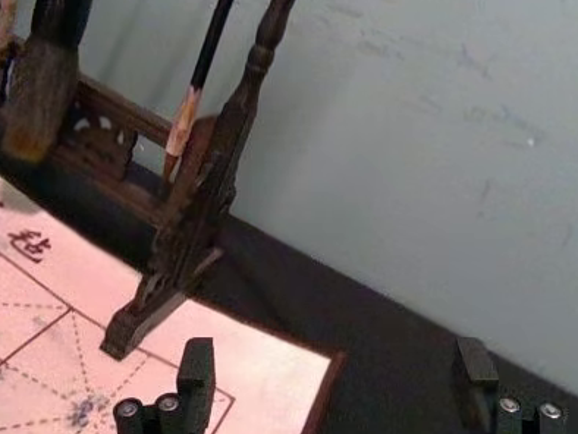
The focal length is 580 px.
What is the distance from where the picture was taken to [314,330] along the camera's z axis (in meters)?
0.37

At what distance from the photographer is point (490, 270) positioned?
408mm

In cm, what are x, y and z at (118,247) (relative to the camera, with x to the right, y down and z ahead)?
(-10.8, 1.9, 37.1)

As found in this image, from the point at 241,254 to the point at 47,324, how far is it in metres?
0.15

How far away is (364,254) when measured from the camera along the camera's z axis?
431 millimetres

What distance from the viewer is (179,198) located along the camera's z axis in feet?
0.99

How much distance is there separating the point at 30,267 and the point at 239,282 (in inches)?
5.00

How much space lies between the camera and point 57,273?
332 mm

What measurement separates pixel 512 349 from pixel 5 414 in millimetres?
331

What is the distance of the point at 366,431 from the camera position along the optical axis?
1.050 ft

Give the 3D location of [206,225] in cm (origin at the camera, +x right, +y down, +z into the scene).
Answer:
(-4.5, 0.4, 31.6)

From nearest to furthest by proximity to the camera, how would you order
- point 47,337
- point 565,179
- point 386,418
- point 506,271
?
1. point 47,337
2. point 386,418
3. point 565,179
4. point 506,271

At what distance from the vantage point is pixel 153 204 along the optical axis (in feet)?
1.05

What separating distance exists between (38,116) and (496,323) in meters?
0.33

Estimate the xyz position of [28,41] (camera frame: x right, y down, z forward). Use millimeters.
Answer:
(-131, -88, 287)

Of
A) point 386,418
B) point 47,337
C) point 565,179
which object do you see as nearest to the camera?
point 47,337

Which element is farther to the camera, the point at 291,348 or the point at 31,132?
the point at 291,348

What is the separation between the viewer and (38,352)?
28.7 centimetres

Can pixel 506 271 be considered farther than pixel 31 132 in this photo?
Yes

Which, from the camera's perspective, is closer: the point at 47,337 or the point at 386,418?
the point at 47,337

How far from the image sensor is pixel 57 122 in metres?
0.31

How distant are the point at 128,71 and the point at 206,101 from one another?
6.7 cm

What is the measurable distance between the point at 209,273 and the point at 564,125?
248 mm
